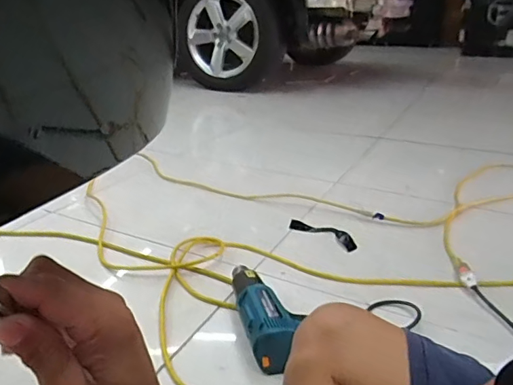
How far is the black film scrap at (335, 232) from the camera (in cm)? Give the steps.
Opposite edges: (290, 221), (357, 247)
Physical size ≈ 17.4 cm
Size in pixels = sqrt((357 - 290)^2 + (247 - 221)^2) = 72 px
Focal length ≈ 480 px
Distance = focal length * physical size / size in pixels = 480 * 17.4 / 72 = 116.0 cm
